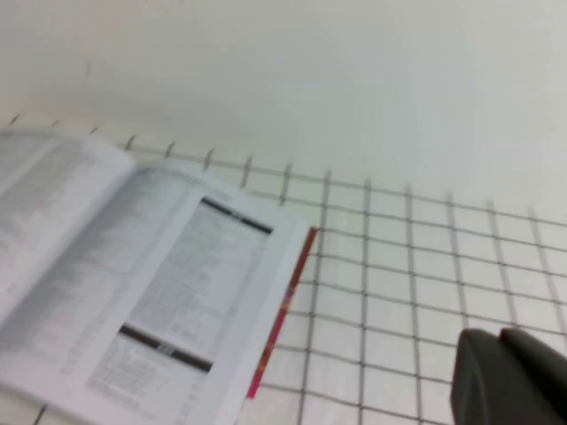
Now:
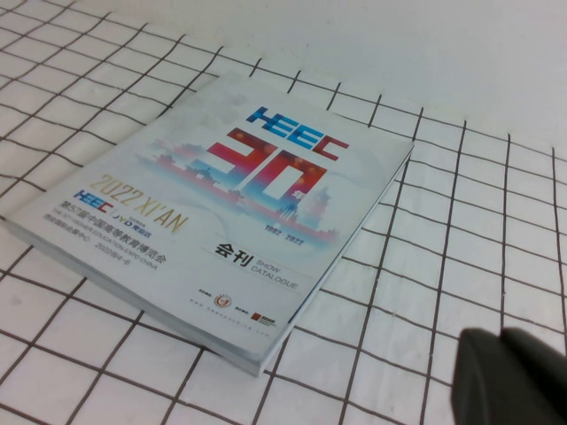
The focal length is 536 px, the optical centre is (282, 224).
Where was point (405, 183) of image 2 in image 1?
[322, 256]
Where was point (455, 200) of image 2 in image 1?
[367, 264]
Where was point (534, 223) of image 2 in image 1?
[437, 273]
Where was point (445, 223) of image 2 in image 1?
[360, 292]
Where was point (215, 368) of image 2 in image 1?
out of view
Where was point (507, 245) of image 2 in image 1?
[415, 302]
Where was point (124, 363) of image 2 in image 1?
out of view
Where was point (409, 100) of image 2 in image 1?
[316, 165]
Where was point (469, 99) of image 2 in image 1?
[368, 159]
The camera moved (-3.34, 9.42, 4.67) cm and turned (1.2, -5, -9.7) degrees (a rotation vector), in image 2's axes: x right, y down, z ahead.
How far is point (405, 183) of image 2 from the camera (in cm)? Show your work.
In image 1: (322, 256)
Lens distortion: small
With the camera's turn undone = (322, 256) rotated by (-1.2, 5, 9.7) degrees = (362, 278)
Parallax in y = 278 - 183 = 95 px
Pixels from centre = 278 - 224 = 54 px
Depth = (focal length * move down - pixels from centre * move ahead) / parallax = (536 * 9.42 - 54 * 4.67) / 95 = (5049.12 - 252.18) / 95 = 4796.94 / 95 = 50.5 cm
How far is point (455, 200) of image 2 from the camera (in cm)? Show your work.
In image 1: (367, 264)
Lens distortion: small
With the camera's turn undone = (367, 264) rotated by (-1.2, 5, 9.7) degrees = (407, 294)
Parallax in y = 294 - 200 = 94 px
Pixels from centre = 294 - 224 = 70 px
Depth = (focal length * move down - pixels from centre * move ahead) / parallax = (536 * 9.42 - 70 * 4.67) / 94 = (5049.12 - 326.9) / 94 = 4722.22 / 94 = 50.2 cm
